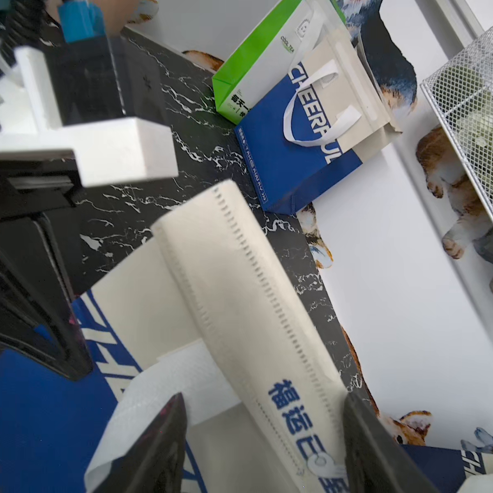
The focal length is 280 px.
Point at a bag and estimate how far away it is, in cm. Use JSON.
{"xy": [284, 36], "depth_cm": 49.3}
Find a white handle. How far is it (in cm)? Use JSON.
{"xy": [325, 74], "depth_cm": 47.6}
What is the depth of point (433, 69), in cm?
50.8
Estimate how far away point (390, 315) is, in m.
0.58
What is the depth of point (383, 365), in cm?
59.7
